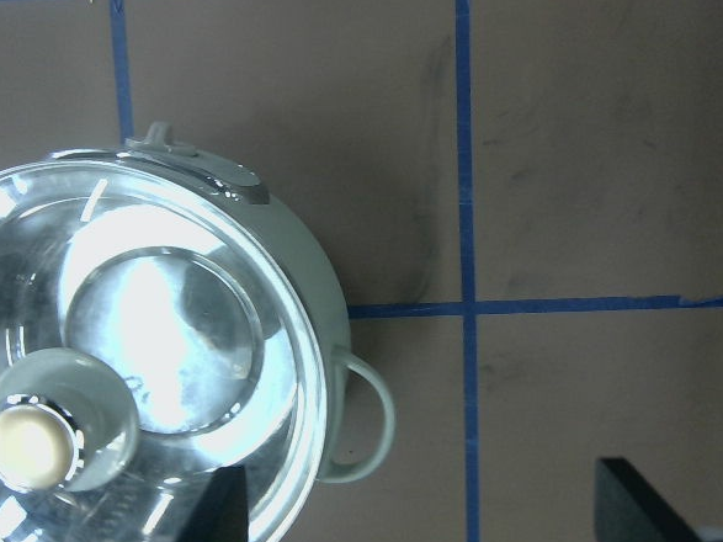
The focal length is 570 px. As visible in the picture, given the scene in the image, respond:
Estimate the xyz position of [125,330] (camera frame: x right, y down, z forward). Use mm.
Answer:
(-155, 39, 379)

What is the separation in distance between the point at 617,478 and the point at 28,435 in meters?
0.226

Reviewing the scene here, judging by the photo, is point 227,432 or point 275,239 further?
point 227,432

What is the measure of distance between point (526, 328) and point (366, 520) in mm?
193

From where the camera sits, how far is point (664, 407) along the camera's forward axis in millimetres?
417

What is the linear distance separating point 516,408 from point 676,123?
0.764ft

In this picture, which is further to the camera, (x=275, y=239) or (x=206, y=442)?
(x=206, y=442)

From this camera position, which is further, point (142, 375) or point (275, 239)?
point (142, 375)

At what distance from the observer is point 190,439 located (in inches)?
14.87

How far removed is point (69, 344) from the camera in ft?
1.252

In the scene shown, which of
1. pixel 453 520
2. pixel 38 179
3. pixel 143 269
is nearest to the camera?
pixel 38 179

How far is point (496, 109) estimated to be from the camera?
1.291 ft

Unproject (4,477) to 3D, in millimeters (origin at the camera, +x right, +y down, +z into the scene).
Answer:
(-150, 87, 244)

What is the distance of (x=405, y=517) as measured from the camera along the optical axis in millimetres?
441

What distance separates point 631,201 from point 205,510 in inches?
14.50

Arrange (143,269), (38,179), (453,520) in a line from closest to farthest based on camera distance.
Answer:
(38,179), (143,269), (453,520)

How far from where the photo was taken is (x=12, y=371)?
26.2 centimetres

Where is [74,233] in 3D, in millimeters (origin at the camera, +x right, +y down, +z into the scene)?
(-174, -23, 350)

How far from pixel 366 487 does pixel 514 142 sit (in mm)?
280

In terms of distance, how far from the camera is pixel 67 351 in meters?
0.266

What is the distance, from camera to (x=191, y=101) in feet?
1.331

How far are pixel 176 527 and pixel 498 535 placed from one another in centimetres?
24.4

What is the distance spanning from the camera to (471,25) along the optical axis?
1.268ft
